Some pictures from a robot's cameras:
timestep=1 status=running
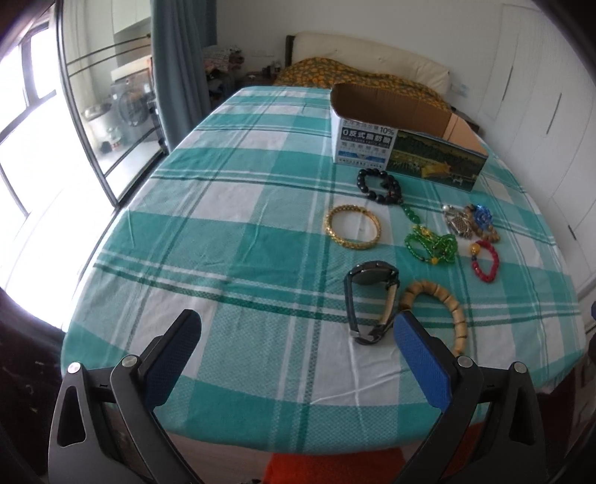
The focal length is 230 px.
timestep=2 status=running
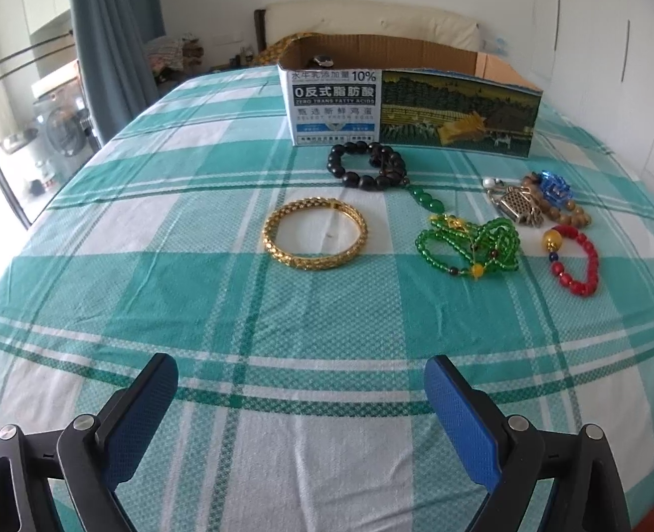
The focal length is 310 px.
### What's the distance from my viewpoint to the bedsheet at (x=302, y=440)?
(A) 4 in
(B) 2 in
(A) 4 in

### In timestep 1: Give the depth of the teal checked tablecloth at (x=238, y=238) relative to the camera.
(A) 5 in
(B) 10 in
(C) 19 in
(B) 10 in

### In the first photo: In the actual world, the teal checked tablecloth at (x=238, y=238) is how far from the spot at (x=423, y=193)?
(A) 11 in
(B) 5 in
(A) 11 in

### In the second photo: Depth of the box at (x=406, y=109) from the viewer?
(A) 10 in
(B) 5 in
(A) 10 in

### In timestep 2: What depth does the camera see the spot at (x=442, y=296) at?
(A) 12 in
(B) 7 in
(B) 7 in

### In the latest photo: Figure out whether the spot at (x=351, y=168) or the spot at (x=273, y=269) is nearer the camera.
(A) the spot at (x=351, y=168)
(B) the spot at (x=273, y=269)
(B) the spot at (x=273, y=269)

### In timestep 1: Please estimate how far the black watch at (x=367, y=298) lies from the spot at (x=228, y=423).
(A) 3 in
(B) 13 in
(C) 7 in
(C) 7 in

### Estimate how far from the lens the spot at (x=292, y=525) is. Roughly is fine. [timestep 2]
3 in

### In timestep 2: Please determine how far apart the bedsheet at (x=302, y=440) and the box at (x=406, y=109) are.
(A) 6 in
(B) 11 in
(B) 11 in

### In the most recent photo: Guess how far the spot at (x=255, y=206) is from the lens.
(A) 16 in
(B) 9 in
(B) 9 in

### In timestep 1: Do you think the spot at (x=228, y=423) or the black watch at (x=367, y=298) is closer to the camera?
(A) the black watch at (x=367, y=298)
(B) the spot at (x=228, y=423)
(B) the spot at (x=228, y=423)

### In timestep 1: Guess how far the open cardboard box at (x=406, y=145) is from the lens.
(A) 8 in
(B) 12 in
(B) 12 in

